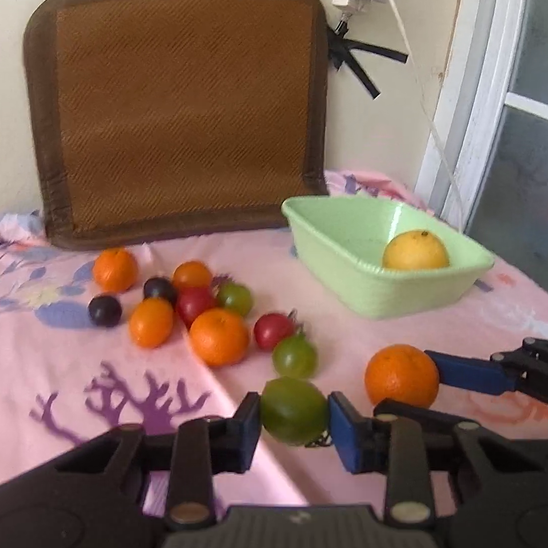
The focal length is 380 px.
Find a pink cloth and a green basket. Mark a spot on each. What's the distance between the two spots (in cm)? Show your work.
Pink cloth: pixel (14, 371), depth ≈ 19.2 cm
Green basket: pixel (415, 296), depth ≈ 29.3 cm
Gap across the image ≈ 28.6 cm
Depth gap = 29.3 − 19.2 = 10.1 cm
Straight-line distance = √(gap across the image² + depth gap²) = √(28.6² + 10.1²) = 30.3 cm
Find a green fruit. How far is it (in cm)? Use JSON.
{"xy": [293, 411], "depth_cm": 13.9}
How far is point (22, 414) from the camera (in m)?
0.169
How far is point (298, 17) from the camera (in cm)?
36.8
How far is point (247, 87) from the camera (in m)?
0.404
